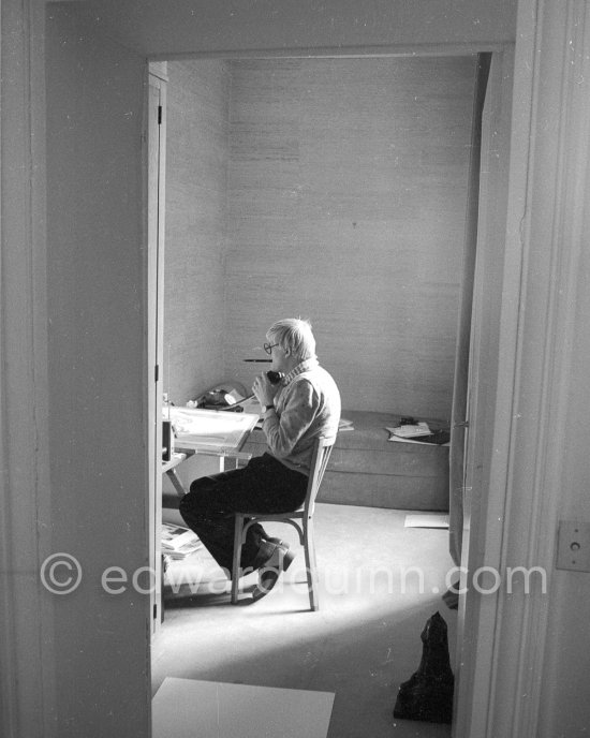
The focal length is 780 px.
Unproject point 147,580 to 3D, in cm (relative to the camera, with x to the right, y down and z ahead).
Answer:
(-36, 52, 192)

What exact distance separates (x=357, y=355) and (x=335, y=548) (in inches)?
60.8

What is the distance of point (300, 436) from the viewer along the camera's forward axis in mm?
3074

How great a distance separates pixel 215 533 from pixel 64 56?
7.02 ft

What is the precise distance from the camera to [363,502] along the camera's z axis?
4.36 metres

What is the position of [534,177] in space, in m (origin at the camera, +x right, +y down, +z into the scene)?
(0.35, -0.28, 1.16)

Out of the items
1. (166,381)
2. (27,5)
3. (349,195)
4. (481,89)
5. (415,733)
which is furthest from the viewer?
(349,195)

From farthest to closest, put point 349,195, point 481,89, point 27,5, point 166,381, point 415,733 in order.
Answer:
point 349,195, point 166,381, point 481,89, point 415,733, point 27,5

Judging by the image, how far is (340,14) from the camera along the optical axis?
1508mm

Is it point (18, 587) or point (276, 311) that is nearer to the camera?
point (18, 587)

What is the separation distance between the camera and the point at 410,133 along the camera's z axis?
4.88 m

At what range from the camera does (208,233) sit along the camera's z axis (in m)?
4.54

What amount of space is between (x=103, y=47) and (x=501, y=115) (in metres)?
0.86

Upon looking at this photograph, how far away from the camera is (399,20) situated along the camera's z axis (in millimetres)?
1510

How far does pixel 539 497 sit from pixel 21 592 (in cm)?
93

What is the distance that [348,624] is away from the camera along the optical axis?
3039 mm

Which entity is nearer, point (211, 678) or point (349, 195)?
point (211, 678)

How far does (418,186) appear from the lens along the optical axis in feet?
16.3

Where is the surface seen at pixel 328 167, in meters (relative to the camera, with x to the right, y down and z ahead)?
(0.21, -1.26, 4.89)

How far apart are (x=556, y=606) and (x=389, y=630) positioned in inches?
73.2

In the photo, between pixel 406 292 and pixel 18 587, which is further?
pixel 406 292

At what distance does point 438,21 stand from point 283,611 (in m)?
2.32

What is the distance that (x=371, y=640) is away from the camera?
2908 millimetres
